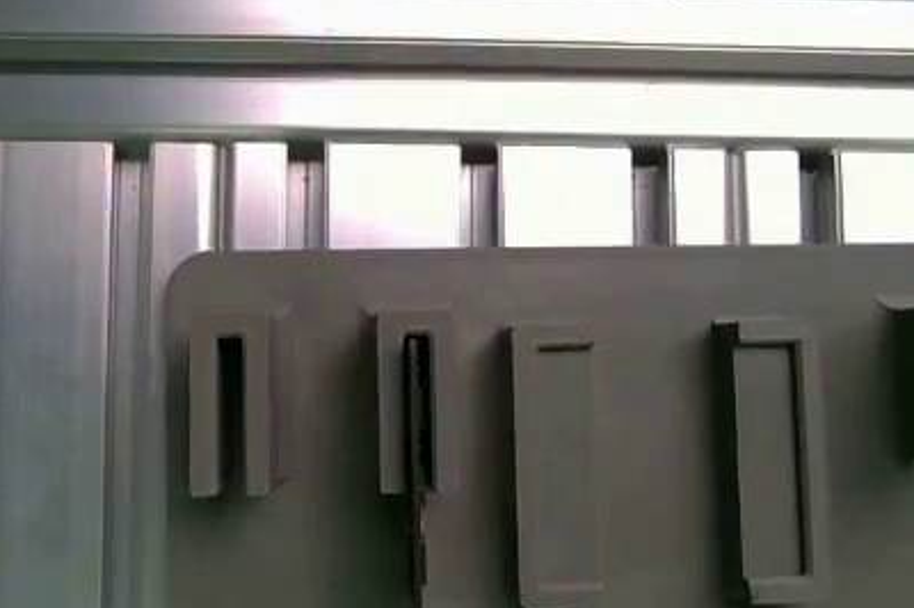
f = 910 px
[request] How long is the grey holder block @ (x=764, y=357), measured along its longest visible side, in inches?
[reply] about 2.3 inches
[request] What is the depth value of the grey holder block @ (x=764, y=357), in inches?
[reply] about 7.5 inches
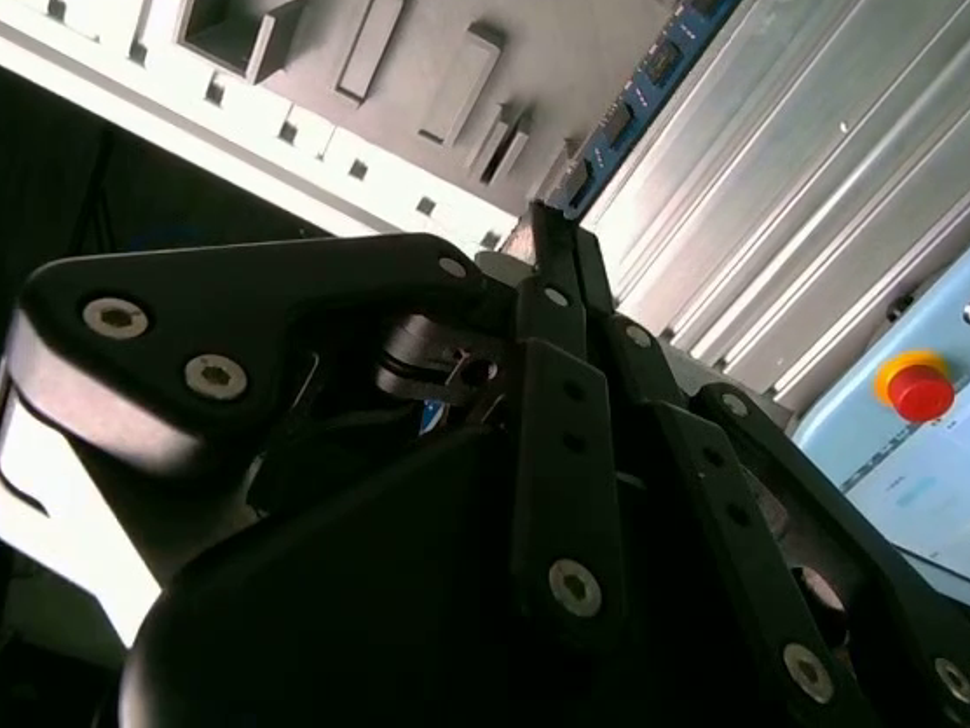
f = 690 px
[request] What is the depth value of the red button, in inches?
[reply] about 13.6 inches
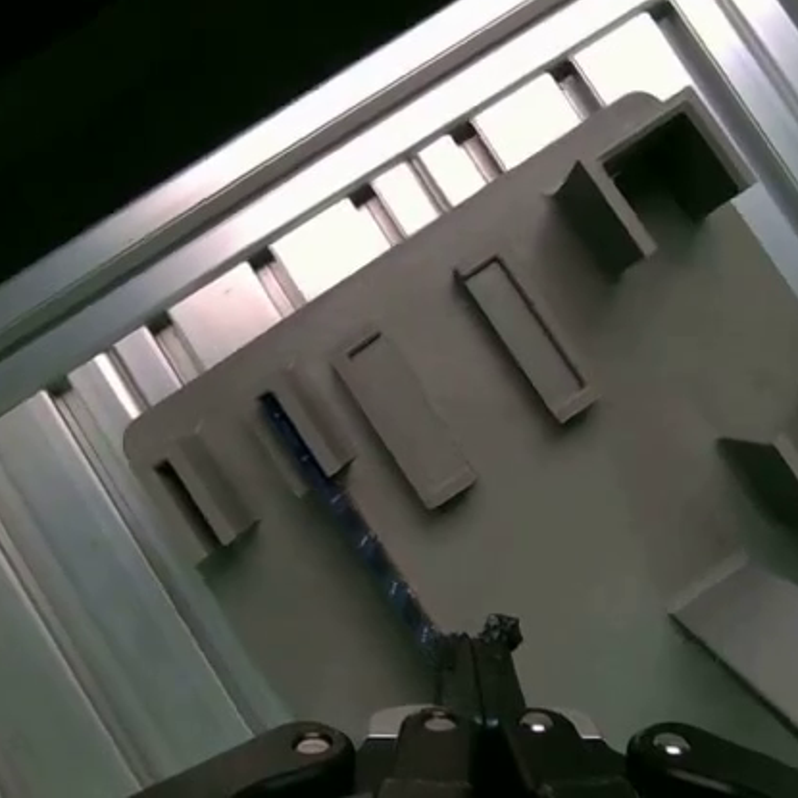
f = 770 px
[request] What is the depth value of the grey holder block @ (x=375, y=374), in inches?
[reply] about 9.2 inches
